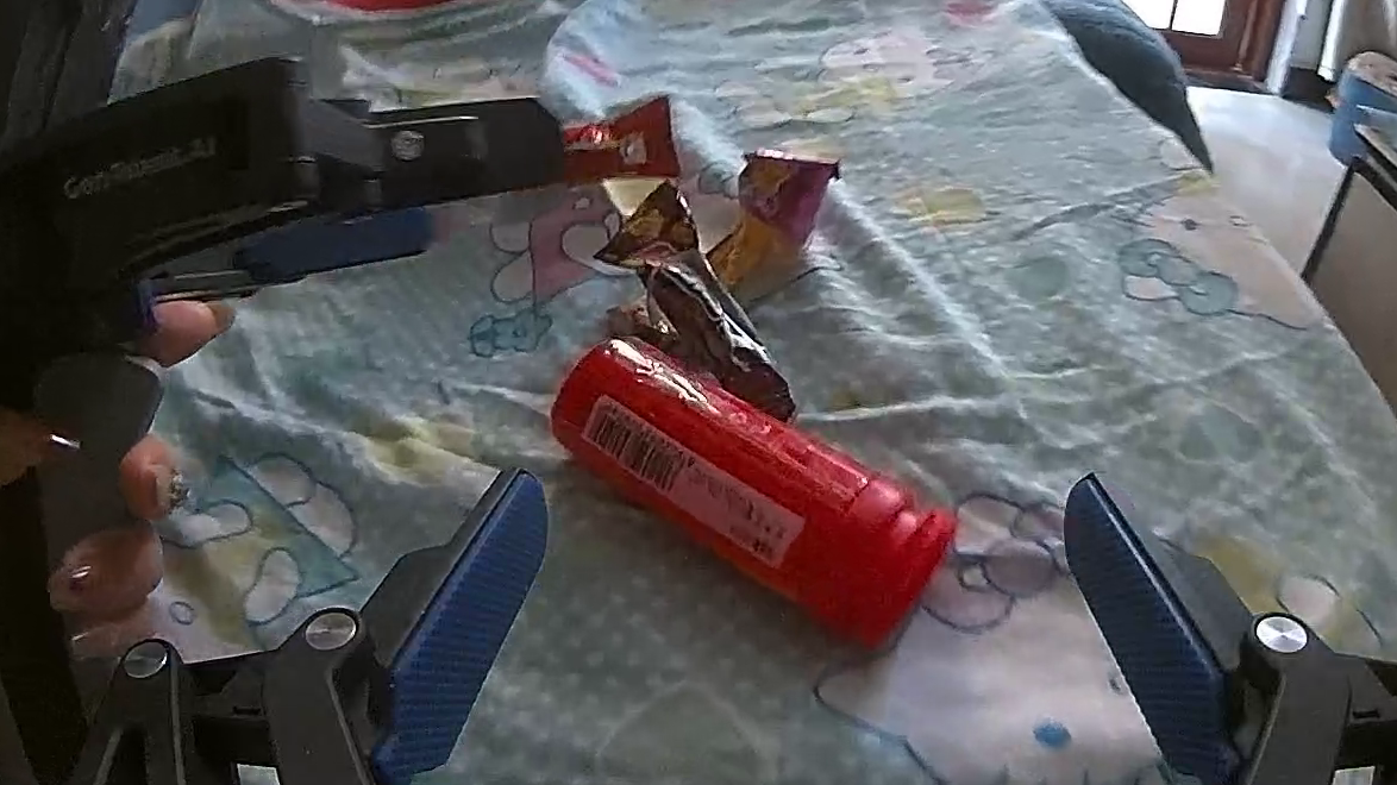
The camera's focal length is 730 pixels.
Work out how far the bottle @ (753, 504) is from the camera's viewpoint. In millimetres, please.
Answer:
I'd say 146 millimetres.
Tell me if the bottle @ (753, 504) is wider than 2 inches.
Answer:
No
